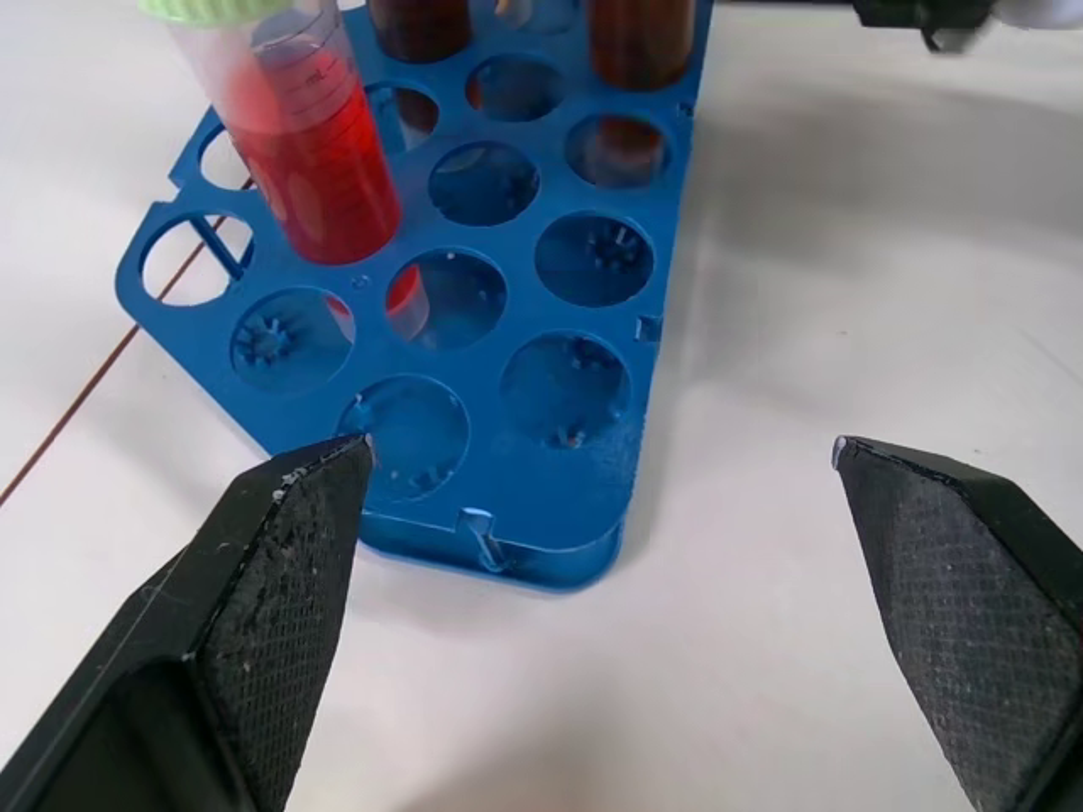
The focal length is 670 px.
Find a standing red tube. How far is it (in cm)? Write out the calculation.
Pixel: (320, 161)
Endpoints: (233, 143), (354, 66)
Size in the image = sqrt((354 - 233)**2 + (143 - 66)**2) = 143 px
Physical size ~ 2.7 cm
Distance from the camera = focal length * physical size / size in the image = 670 * 2.7 / 143 = 12.7 cm
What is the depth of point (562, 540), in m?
0.13
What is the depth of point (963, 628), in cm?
7.2
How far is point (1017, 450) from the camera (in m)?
0.18
